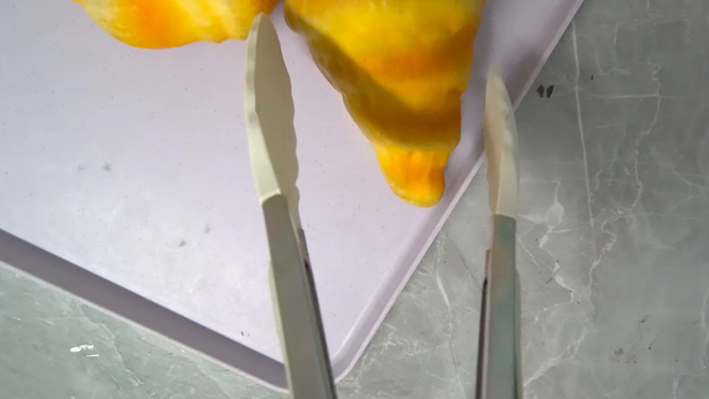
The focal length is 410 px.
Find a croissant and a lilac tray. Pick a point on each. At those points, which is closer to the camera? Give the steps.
Croissant: pixel (385, 2), depth ≈ 14.8 cm
Lilac tray: pixel (55, 145), depth ≈ 18.9 cm
Depths: 14.8 < 18.9
Closer: croissant
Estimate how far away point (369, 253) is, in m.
0.228
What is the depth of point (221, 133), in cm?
19.8
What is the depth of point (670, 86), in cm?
22.6
